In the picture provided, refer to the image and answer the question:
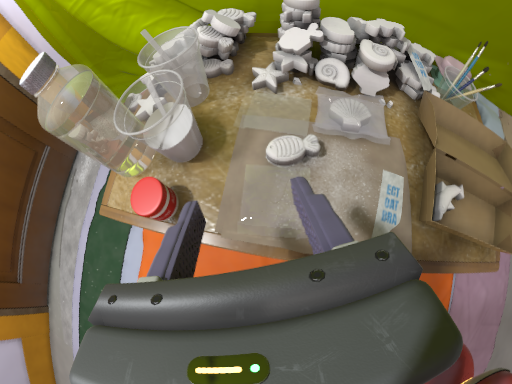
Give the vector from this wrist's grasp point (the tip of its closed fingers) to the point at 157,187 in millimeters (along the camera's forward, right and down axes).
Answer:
(79, -106, -12)

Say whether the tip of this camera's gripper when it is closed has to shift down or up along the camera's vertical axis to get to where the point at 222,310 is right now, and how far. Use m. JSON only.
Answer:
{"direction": "down", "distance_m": 0.025}

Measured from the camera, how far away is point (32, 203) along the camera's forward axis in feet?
1.703

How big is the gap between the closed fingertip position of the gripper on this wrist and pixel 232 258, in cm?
42.7

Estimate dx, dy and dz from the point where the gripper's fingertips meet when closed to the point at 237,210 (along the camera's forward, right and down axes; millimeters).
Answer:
(104, -15, 15)

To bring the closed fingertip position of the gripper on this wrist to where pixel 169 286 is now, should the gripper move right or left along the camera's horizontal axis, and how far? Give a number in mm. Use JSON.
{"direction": "left", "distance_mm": 22}

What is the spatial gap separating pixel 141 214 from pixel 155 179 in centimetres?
4.4

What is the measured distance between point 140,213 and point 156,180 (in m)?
0.043

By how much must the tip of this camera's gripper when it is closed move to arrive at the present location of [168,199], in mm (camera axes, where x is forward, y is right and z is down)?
(92, -97, 2)

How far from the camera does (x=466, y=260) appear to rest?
0.652 feet

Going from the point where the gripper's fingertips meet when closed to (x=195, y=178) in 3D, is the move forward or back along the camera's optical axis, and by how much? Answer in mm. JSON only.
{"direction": "forward", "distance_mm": 126}

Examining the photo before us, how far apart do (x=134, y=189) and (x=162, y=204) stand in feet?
0.147

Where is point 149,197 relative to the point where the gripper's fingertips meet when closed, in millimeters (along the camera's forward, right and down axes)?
(77, -115, 0)

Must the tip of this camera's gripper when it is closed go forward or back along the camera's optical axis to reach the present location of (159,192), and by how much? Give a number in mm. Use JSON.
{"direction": "forward", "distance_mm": 77}

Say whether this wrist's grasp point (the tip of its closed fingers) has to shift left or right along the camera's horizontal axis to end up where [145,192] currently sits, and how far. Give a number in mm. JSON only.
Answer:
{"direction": "left", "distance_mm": 122}

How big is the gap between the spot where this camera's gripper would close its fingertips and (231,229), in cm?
10.7

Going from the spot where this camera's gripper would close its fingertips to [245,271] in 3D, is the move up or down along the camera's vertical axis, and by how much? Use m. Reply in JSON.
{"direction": "down", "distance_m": 0.018}

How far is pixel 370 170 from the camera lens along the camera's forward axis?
0.820 ft

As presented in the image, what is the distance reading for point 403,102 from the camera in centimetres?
27.7

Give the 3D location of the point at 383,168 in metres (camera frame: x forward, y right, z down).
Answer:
(0.248, 0.165, -0.031)
